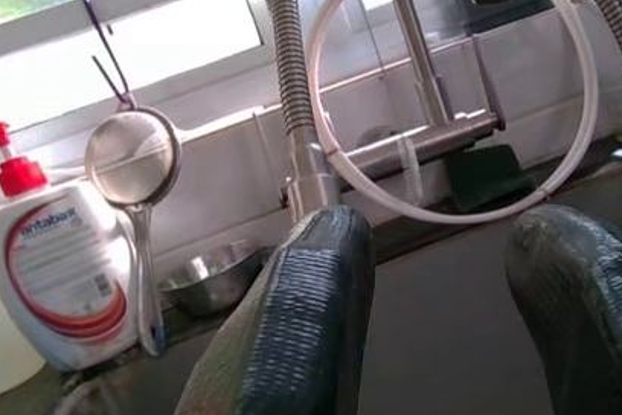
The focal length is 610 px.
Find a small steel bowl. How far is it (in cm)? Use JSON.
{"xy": [212, 281], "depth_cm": 46.1}
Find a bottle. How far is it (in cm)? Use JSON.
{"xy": [57, 247], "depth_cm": 43.5}
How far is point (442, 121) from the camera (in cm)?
48.4
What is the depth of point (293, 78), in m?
0.29
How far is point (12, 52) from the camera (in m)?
0.49
